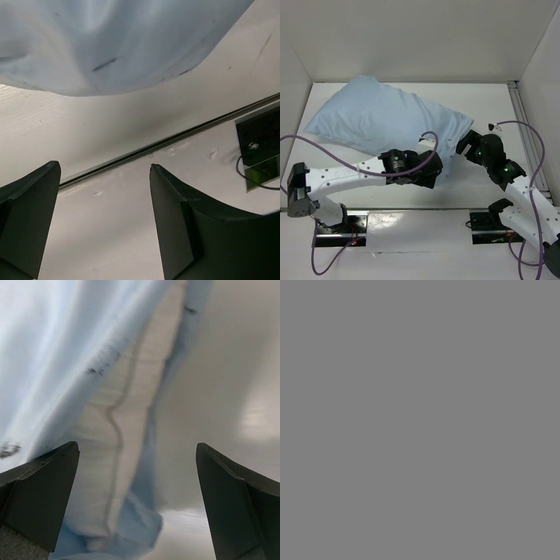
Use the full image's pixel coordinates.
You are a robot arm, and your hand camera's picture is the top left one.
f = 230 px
How far is the black plate @ <270, 136> from the end of the gripper fingers?
[A] 10 cm
[B] 31 cm
[C] 21 cm
[D] 14 cm
Answer: [B]
